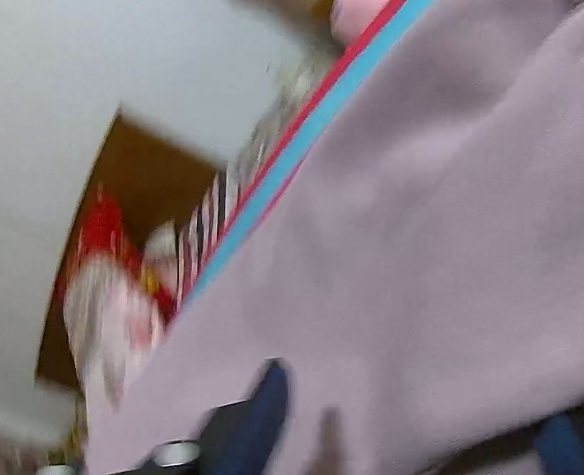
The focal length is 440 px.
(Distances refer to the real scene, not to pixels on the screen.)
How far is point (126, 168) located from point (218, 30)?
2.020 ft

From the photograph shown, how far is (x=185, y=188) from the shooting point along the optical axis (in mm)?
1716

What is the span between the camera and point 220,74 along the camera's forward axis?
5.097ft

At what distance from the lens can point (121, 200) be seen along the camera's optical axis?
1688 mm

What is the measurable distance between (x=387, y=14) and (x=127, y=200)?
148.0cm

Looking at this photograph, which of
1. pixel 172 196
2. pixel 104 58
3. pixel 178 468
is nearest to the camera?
pixel 178 468

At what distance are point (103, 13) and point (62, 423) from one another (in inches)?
86.55

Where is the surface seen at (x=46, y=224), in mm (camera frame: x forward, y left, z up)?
(1718, 1092, 64)

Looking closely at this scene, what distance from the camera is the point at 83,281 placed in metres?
1.441

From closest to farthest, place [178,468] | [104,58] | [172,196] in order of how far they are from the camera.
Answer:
[178,468] → [104,58] → [172,196]

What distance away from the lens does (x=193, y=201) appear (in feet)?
5.722

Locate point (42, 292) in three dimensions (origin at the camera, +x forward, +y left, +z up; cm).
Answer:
(186.0, 121.5, -23.5)

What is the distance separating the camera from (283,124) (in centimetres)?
135.5

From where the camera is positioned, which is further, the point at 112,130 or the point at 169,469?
the point at 112,130

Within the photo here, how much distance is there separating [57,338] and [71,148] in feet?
3.115

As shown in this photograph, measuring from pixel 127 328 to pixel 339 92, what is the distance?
43.95 inches

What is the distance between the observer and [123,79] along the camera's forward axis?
1503 millimetres

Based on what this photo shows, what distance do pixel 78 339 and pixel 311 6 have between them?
145.4 cm

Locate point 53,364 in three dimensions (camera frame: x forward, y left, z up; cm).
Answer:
(202.7, 130.3, -62.5)

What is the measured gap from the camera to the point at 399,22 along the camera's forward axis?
1.266 ft

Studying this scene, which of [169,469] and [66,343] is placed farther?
[66,343]

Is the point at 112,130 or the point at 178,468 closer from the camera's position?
the point at 178,468

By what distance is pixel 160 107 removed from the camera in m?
1.579
